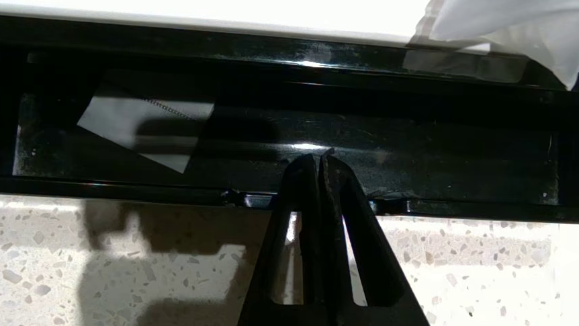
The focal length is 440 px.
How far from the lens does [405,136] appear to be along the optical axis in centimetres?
16.1

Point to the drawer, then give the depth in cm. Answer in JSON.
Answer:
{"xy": [281, 146], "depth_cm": 15.7}

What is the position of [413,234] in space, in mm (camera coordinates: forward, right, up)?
(169, 48, -28)

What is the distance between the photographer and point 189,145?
5.99 inches

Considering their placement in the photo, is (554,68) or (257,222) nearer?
(554,68)

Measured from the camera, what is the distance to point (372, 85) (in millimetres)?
112

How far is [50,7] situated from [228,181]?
7.6cm

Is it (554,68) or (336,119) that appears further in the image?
(336,119)

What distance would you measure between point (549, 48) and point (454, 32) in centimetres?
2.0

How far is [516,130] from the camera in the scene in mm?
163

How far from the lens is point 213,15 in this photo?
0.340 feet

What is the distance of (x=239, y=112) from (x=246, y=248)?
0.165ft

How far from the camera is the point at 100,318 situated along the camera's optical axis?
15.2cm

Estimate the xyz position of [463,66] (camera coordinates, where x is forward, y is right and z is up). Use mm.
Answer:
(106, 41, 23)

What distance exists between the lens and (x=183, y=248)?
0.524ft

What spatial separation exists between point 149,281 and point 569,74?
0.465 feet

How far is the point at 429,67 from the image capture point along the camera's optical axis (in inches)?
4.17

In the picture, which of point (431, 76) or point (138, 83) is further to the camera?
point (138, 83)
